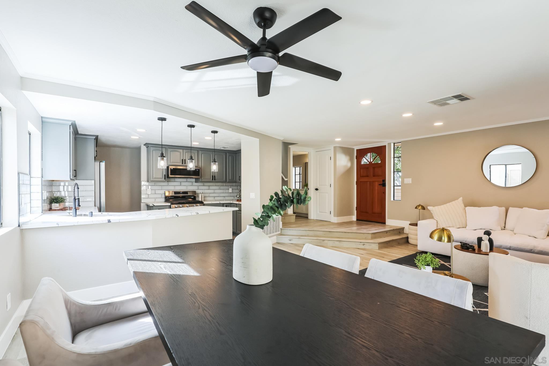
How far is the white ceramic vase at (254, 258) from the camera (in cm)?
124.5
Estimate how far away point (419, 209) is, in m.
5.805
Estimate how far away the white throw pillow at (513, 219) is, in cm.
445.7
